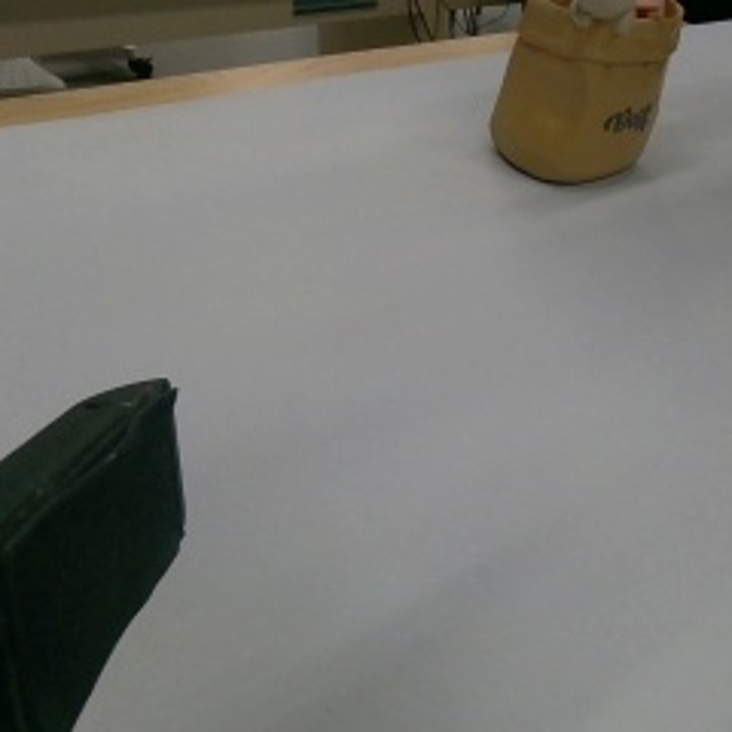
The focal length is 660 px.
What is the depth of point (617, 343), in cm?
24.5
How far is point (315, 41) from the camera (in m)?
2.032
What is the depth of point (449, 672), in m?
0.151
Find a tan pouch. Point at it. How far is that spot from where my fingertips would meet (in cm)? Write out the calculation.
Where the fingertips would meet: pixel (468, 410), depth: about 11.4 cm
Tan pouch: pixel (574, 111), depth: about 30.9 cm
Ahead = object depth - fingertip depth = 30.9 - 11.4 = 19.5 cm
Right of the fingertips: about 6.6 cm
Down from the fingertips: about -12.7 cm
Straight-line distance = sqrt(ahead^2 + right^2 + down^2) = sqrt(19.5^2 + 6.6^2 + (-12.7)^2) = 24.2 cm
